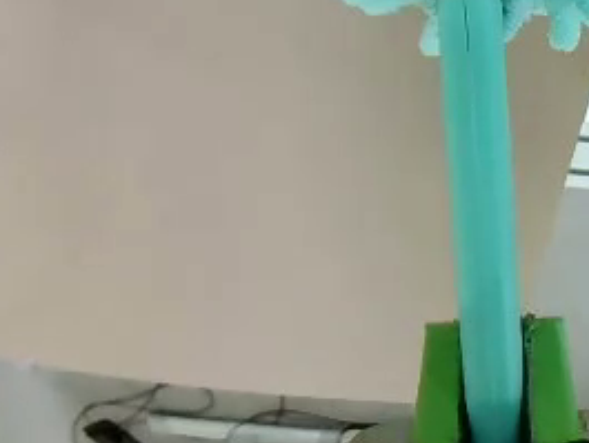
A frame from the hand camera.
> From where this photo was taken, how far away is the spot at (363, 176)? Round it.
about 41 cm
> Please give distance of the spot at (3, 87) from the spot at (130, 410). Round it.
about 175 cm
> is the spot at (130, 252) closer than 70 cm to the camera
yes
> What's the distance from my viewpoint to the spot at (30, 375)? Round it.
about 200 cm
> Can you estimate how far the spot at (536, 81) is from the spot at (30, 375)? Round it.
about 188 cm
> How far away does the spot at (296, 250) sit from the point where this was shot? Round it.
about 45 cm
